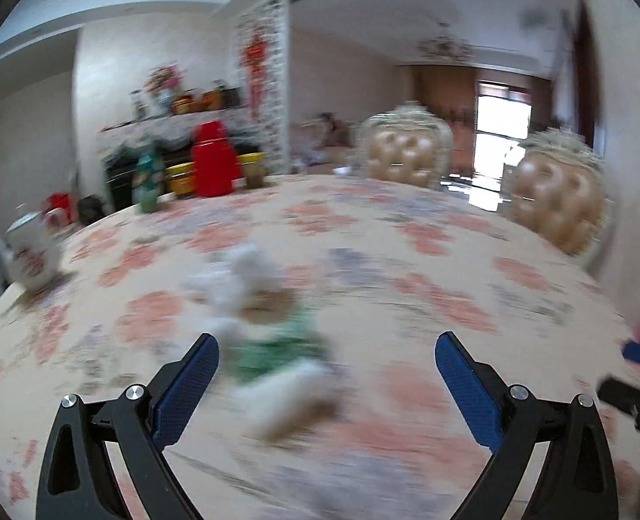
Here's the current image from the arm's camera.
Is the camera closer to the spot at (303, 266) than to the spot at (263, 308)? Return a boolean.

false

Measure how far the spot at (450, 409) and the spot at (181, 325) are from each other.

28.2 cm

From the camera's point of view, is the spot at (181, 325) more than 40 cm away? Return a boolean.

false

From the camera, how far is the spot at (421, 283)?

33.8 cm

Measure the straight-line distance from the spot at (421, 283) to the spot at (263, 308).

20.4 cm

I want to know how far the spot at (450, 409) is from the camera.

17.2 cm

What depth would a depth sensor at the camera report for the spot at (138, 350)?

22.8 cm

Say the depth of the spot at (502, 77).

329.9 cm

